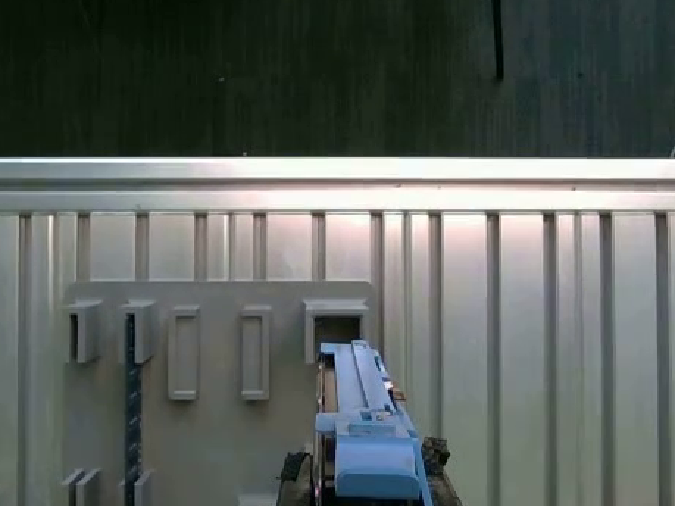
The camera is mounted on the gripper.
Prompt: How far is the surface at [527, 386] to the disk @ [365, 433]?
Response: About 29.4 cm

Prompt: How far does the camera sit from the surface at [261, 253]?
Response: About 39.5 cm

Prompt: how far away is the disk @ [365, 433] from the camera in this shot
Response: About 14.1 cm

